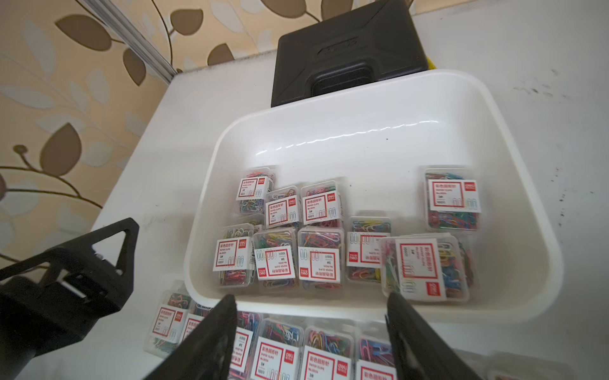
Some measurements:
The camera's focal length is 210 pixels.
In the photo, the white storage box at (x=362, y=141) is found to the right of the gripper.
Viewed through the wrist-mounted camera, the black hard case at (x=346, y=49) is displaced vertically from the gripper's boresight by 119 millimeters up.
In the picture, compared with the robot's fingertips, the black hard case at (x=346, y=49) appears higher.
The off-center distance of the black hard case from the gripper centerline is 56 millimeters right.
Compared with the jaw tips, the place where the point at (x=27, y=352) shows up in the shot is lower.
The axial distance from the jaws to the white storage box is 257 millimeters.
